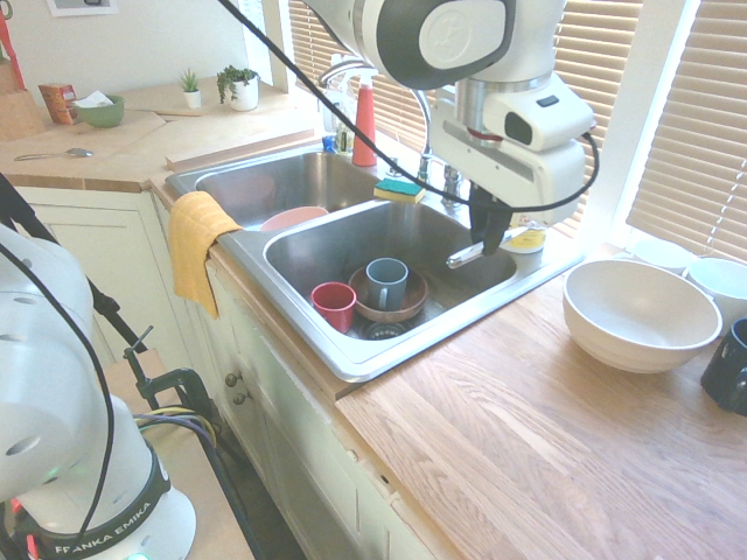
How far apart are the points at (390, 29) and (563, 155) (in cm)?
17.5
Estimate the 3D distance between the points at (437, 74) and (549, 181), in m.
0.13
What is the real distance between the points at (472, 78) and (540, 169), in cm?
9.8
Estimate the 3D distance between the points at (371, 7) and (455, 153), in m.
0.21
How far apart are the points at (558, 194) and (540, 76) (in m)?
0.10
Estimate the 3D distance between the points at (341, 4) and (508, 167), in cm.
20.4
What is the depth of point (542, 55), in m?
0.38
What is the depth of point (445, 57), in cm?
33.1
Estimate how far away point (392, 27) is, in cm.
31.6
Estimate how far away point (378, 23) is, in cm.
32.0
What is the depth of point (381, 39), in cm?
32.4
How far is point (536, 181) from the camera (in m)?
0.41
